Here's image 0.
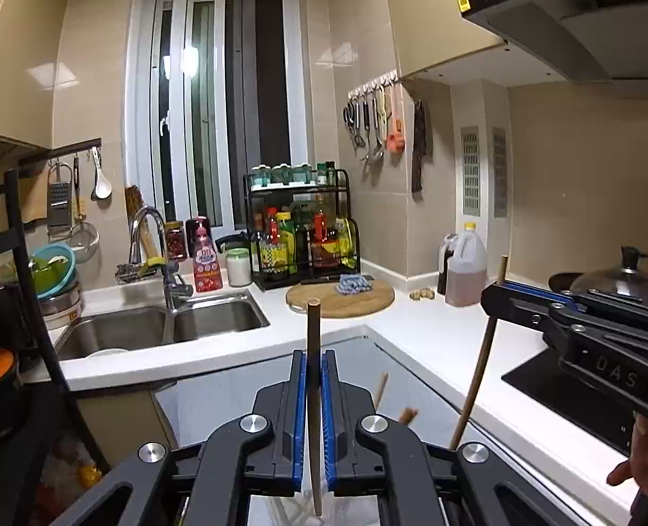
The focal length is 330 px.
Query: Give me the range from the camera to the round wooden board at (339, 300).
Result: 99.1 cm
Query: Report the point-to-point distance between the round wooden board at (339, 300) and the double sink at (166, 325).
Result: 56.1 cm
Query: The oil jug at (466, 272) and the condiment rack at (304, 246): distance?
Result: 62.4 cm
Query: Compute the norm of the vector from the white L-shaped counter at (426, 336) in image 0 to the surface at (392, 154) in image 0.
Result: 58.5 cm
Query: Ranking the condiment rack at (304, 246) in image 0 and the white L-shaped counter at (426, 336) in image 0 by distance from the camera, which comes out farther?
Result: the condiment rack
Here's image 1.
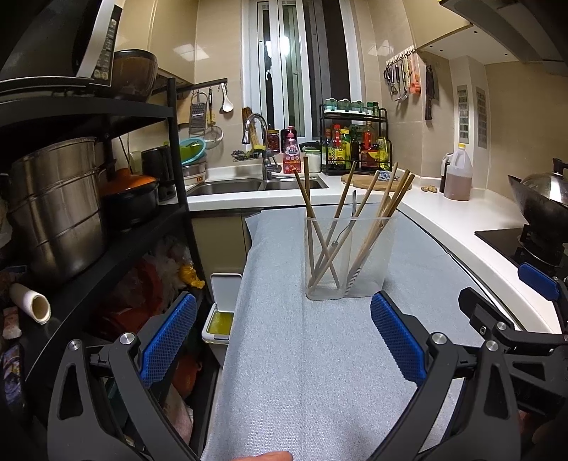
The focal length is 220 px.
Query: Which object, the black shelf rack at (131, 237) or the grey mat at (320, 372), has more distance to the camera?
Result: the black shelf rack
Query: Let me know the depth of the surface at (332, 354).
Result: 25.8 cm
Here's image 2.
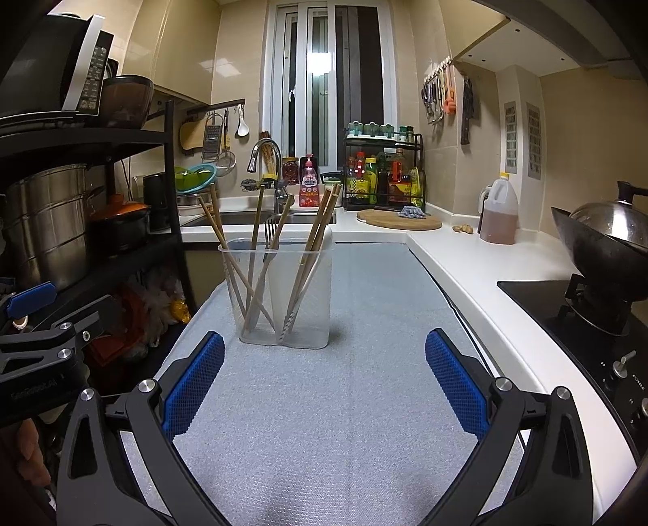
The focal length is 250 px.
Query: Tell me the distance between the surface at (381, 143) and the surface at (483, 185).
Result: 54.1 cm
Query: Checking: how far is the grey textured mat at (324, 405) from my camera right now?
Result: 25.7 cm
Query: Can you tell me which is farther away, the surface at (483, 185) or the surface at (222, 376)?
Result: the surface at (483, 185)
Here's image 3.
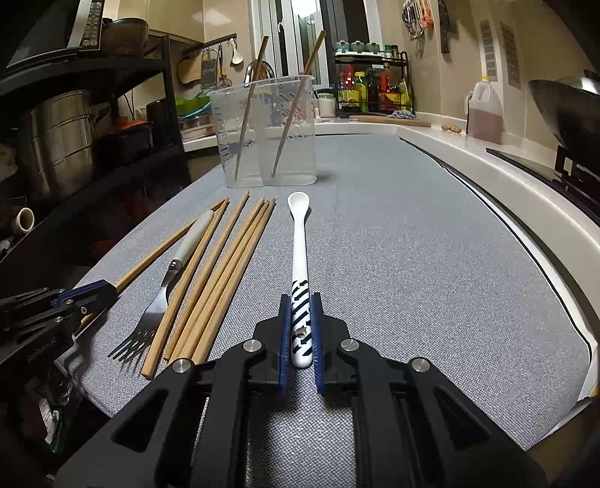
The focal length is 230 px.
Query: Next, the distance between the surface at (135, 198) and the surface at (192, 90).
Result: 97.5 cm
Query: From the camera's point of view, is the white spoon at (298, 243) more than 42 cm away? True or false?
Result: false
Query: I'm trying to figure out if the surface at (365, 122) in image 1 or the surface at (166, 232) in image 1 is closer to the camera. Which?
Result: the surface at (166, 232) in image 1
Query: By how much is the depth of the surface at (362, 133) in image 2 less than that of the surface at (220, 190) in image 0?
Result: 21.4 cm
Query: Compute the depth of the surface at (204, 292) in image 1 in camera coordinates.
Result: 92.1 cm
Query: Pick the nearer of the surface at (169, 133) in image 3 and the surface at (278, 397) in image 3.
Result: the surface at (278, 397) in image 3
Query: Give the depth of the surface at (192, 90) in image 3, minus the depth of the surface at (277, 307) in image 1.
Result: 76.9 cm
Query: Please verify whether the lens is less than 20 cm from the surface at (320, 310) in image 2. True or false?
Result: false
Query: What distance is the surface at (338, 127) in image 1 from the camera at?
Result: 109.4 cm
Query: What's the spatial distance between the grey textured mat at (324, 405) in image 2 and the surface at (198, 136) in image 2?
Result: 150.5 cm
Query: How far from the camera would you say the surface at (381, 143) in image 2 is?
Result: 109.8 cm
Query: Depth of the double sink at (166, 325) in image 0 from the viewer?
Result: 94.8 cm
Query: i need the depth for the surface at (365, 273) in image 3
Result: 15.3 cm
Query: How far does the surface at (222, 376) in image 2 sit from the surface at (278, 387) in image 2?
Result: 7.9 cm
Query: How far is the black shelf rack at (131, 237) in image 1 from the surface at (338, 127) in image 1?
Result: 111.2 cm
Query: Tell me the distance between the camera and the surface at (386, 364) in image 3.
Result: 6.4 cm
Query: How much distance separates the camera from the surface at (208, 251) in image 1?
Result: 90.1 cm
